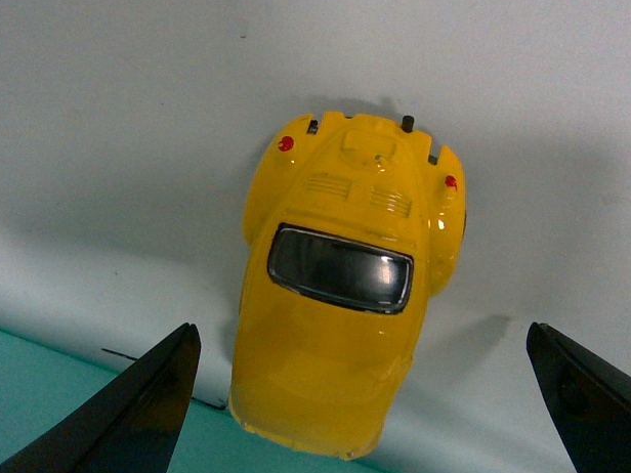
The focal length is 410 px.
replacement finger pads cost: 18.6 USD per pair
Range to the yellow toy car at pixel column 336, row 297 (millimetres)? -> 75 millimeters
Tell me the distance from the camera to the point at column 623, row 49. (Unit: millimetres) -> 78 millimeters
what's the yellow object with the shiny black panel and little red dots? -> It's a toy car.
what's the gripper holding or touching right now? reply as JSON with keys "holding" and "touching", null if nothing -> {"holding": null, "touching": null}
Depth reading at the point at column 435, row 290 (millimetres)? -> 88 millimeters
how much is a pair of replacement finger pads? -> 18.6 USD
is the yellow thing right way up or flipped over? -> It's right way up, with its top facing the camera.
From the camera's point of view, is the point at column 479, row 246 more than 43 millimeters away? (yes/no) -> yes
